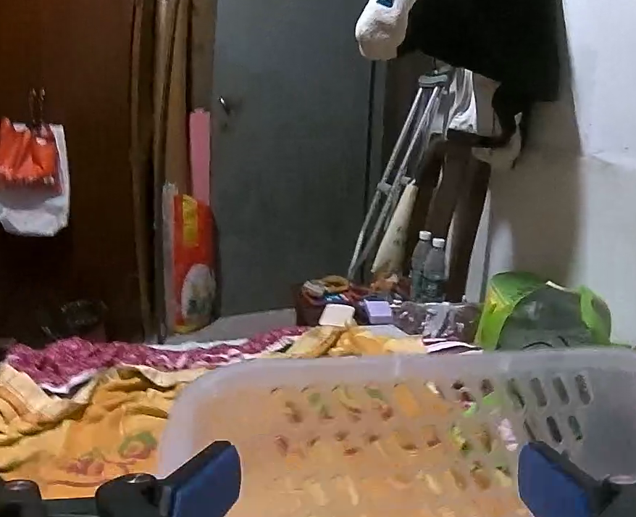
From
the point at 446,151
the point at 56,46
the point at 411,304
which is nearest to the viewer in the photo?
the point at 411,304

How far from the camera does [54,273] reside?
6.761 feet

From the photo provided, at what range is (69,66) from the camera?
188.0 cm

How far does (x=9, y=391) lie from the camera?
91.9cm

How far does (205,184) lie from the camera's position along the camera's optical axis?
244.7 cm

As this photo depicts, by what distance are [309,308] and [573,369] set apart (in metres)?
1.291

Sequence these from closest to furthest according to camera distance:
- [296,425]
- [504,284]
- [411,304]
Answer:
1. [296,425]
2. [504,284]
3. [411,304]

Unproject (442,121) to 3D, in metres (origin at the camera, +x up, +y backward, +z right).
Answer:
(0.399, -1.488, 0.347)

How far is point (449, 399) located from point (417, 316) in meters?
1.059

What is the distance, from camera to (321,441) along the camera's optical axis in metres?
0.276

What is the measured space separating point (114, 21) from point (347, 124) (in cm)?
118.4

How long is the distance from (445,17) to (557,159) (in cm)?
41.7

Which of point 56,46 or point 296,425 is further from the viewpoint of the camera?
point 56,46

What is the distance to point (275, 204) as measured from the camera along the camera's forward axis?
2.525 metres

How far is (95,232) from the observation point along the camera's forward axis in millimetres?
2069

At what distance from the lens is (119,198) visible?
2.064 m

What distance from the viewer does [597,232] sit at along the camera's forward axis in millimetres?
1011

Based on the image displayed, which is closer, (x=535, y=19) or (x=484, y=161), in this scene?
(x=535, y=19)

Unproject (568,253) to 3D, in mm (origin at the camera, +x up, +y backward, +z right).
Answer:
(22, -1119, 558)

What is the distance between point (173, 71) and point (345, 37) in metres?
0.802

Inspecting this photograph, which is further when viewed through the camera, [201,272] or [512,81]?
[201,272]

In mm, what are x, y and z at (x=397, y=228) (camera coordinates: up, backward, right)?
(98, -1707, 251)

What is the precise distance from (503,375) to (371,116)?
2.382m
